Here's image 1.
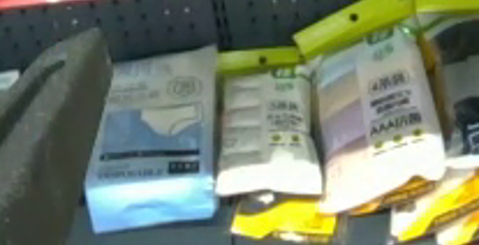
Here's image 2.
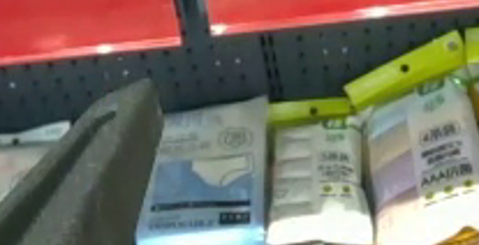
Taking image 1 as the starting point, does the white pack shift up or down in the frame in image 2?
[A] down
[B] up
[A] down
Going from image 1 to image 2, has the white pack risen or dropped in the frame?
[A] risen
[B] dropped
[B] dropped
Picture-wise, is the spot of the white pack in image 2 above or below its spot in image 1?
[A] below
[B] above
[A] below
